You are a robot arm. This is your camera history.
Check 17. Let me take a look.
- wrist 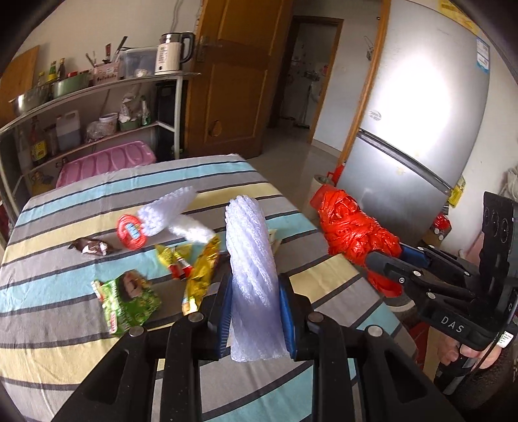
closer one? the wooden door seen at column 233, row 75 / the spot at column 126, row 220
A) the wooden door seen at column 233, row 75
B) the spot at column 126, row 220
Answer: B) the spot at column 126, row 220
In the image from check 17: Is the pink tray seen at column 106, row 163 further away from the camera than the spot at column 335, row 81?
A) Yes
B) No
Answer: B) No
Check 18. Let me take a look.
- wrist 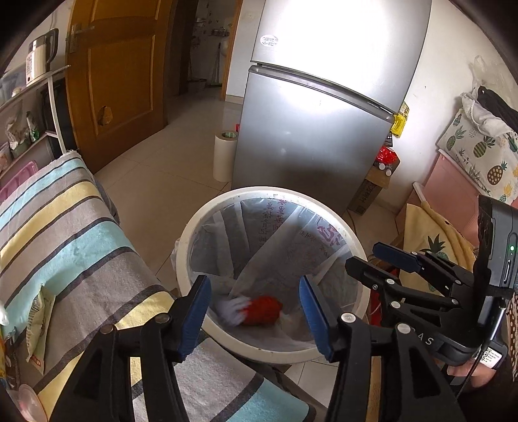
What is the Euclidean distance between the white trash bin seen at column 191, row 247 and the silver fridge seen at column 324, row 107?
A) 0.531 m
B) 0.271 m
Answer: A) 0.531 m
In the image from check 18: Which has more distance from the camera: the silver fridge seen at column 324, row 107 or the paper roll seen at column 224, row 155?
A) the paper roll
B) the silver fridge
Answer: A) the paper roll
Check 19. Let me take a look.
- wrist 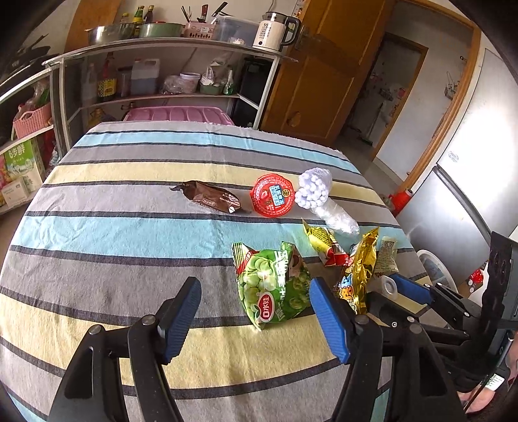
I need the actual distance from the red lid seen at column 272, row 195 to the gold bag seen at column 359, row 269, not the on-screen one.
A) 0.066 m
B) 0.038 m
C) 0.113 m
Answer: C) 0.113 m
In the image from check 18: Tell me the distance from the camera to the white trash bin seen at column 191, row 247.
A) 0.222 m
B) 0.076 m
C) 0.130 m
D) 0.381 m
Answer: A) 0.222 m
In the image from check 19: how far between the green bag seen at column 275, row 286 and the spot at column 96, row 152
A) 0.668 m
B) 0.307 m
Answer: B) 0.307 m
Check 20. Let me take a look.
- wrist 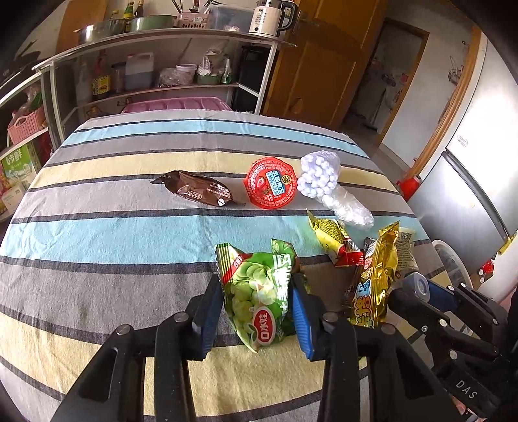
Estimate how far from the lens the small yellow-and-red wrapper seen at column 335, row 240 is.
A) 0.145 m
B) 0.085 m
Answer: A) 0.145 m
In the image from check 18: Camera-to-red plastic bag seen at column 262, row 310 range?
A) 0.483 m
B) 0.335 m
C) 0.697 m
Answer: B) 0.335 m
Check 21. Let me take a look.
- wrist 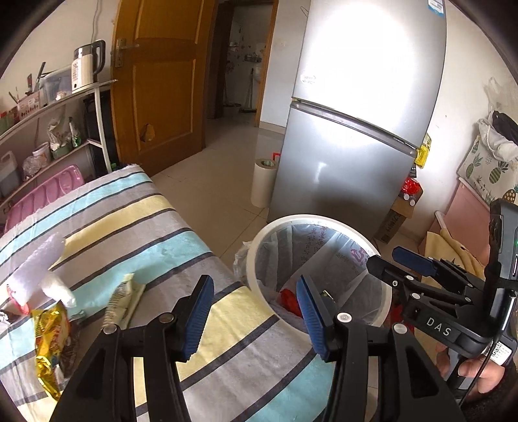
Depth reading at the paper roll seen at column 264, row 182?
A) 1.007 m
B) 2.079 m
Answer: A) 1.007 m
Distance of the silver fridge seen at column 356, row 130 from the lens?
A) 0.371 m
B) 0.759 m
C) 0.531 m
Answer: C) 0.531 m
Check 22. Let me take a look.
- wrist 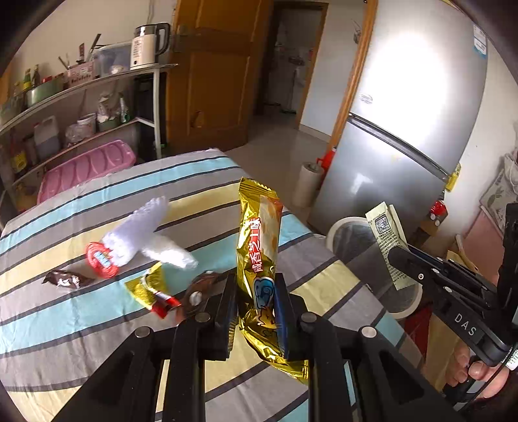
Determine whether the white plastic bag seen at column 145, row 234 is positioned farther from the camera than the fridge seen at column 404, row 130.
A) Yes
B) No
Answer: B) No
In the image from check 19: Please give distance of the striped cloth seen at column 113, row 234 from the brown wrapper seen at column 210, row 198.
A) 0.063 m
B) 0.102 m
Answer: B) 0.102 m
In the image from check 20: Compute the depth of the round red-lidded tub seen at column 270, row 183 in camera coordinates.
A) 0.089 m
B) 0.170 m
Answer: B) 0.170 m
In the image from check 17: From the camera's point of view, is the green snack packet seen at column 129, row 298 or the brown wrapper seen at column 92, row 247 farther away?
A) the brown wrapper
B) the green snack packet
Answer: A) the brown wrapper
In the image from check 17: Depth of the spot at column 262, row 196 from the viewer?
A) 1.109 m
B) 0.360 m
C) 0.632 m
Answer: B) 0.360 m
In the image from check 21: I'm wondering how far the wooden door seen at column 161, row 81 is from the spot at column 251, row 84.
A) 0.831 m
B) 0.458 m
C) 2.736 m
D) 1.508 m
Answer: C) 2.736 m
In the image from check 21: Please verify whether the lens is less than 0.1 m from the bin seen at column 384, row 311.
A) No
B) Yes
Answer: A) No
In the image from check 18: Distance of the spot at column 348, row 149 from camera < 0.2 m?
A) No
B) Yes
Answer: A) No
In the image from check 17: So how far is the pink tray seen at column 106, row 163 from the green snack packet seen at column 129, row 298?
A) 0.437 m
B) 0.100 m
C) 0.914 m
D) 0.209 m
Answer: C) 0.914 m
